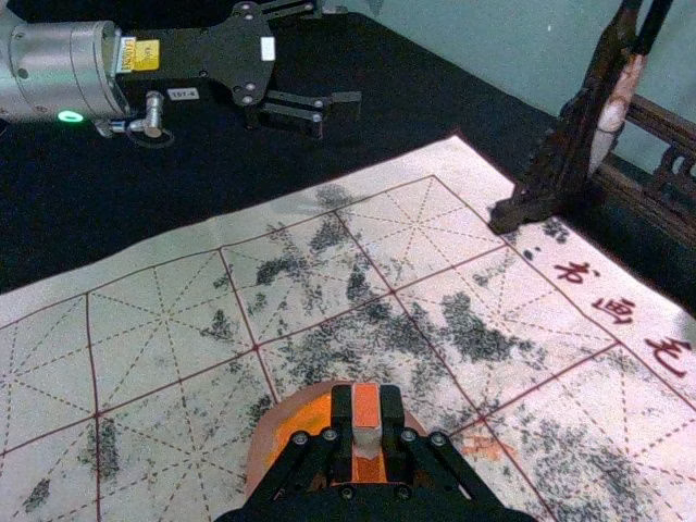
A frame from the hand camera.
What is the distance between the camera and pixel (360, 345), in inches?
approx. 10.6 in
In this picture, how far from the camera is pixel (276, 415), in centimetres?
approx. 22.5 cm
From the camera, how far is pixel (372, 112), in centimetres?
approx. 46.6 cm
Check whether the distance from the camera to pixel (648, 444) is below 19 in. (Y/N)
Y
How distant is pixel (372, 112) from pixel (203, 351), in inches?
approx. 12.5 in
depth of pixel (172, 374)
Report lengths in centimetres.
approx. 26.2 cm
